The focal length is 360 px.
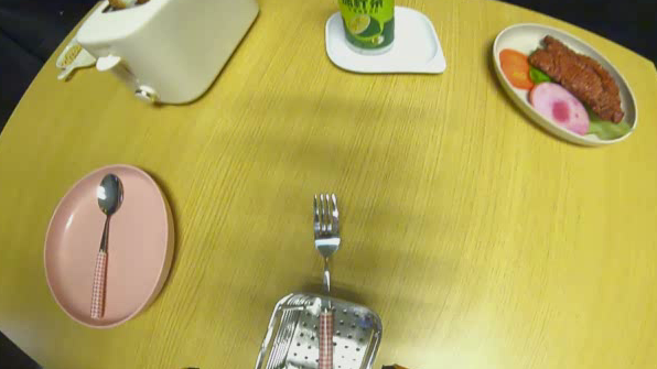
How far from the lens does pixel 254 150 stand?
389 mm

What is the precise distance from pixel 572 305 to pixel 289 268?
11.14 inches

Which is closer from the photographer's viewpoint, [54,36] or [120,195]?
[120,195]

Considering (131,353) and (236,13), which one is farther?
(236,13)

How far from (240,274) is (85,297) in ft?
0.680

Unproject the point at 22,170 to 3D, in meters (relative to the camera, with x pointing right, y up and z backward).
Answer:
(-0.515, 0.055, -0.456)

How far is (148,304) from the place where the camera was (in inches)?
12.44

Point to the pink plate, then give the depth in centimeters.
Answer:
(136, 251), 35.4 centimeters

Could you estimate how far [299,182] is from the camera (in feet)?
1.195

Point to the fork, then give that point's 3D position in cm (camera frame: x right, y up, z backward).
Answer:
[326, 268], at (-0.1, -8.6, -31.8)

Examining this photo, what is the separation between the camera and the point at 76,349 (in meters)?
0.318

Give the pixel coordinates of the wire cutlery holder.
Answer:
(308, 359)

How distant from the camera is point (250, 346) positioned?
303 mm

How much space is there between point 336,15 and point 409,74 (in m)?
0.148

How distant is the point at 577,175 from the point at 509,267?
14.3cm

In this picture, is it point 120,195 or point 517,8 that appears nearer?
point 120,195

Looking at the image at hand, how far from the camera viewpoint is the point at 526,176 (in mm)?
329

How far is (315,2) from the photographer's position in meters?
0.494

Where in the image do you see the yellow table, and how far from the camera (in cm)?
(483, 268), 30.0 cm

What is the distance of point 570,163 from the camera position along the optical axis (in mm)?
328

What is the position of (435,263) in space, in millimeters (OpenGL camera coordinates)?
(98, -79, -309)
